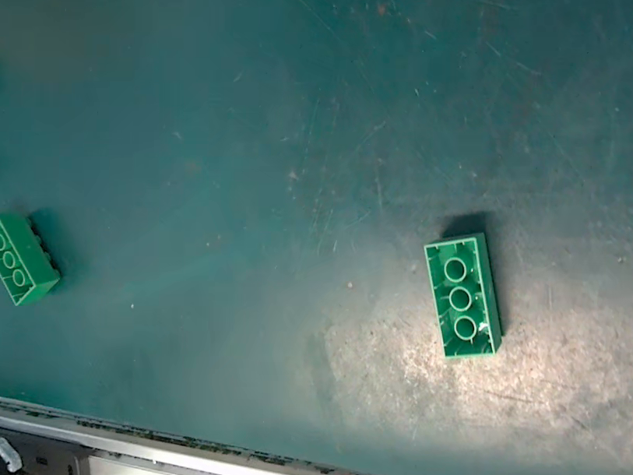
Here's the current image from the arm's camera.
How far back from the lens is pixel (314, 309)? I need it in inches.

It's 14.4 inches away.

What's the camera depth reading for the dark green brick @ (462, 298)? I need it in inches.

Looks like 11.4 inches.

Going by depth from the camera, is pixel (275, 243) the nearer one relative to pixel (39, 163)? Return a boolean.

true

I'm wondering how far pixel (314, 309) is from the dark green brick @ (462, 298). I need it in inches.

I'd say 4.4 inches.

